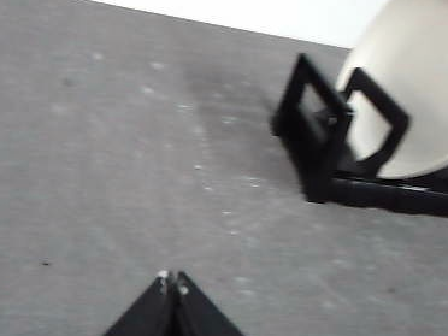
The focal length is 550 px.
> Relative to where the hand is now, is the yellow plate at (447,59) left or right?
Should be right.
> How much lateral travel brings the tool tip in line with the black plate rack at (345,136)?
It's 129 millimetres right.
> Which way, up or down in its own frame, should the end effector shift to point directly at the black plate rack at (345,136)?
Move down.
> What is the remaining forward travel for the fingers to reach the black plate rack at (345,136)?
Close to 281 millimetres.
